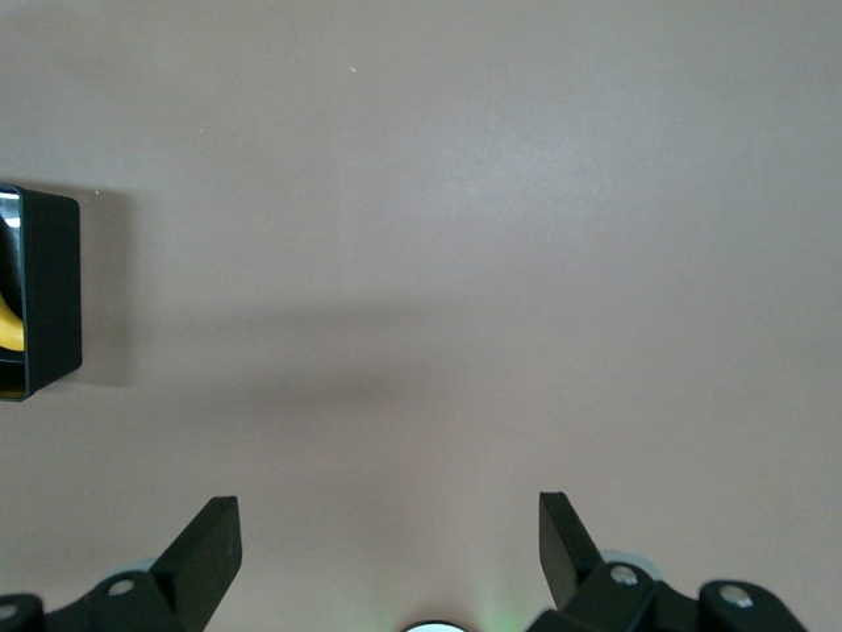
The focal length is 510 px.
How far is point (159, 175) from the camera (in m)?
0.62
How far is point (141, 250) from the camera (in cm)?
64.0
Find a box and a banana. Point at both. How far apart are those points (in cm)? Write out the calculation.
Box: pixel (54, 298), depth ≈ 59.8 cm
Banana: pixel (9, 328), depth ≈ 61.8 cm
Offset across the image ≈ 7.9 cm
Depth offset = 61.8 - 59.8 = 2.0 cm
Total distance = √(offset across the image² + depth offset²) = √(7.9² + 2.0²) = 8.1 cm
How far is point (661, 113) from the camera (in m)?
0.59
